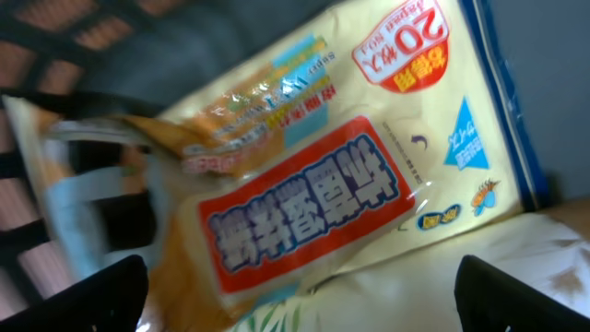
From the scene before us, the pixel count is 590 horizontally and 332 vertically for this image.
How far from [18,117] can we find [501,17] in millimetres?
226

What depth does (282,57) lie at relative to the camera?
0.495ft

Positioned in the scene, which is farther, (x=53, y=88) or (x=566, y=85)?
(x=566, y=85)

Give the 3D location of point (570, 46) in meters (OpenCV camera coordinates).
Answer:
(0.139, -0.061, 0.151)

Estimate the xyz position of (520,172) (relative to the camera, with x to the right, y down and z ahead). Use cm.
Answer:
(12.1, 0.3, 16.0)

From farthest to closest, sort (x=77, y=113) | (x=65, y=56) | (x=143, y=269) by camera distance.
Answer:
(x=77, y=113), (x=65, y=56), (x=143, y=269)

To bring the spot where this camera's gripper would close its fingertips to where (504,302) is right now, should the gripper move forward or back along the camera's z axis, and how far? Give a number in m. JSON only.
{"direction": "back", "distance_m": 0.026}

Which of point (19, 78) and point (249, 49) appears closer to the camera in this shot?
point (19, 78)

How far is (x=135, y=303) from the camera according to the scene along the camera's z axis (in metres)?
0.091

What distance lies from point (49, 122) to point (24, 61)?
1.10 inches

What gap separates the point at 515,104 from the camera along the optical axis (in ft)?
0.516

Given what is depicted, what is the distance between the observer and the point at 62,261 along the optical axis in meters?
0.124

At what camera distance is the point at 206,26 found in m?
0.150

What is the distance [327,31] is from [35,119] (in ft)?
0.448

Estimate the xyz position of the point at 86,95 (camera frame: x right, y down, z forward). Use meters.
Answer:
(-0.104, -0.035, 0.147)

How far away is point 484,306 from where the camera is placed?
77 mm

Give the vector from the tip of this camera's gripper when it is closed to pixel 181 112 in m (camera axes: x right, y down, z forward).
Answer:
(-0.059, -0.062, 0.059)

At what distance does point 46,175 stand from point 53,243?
0.094 ft

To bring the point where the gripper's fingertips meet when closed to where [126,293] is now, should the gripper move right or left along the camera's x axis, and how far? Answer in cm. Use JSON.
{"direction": "left", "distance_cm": 4.9}

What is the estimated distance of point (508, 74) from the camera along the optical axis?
15.5 centimetres

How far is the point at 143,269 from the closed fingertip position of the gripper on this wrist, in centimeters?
4.9

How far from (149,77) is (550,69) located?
0.209m

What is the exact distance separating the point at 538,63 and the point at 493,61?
0.023 m

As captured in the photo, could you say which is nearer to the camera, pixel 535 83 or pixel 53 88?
pixel 53 88

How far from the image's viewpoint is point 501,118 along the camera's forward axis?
0.511ft

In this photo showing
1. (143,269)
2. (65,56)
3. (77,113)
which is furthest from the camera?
(77,113)

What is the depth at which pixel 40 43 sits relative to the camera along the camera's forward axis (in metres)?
0.113
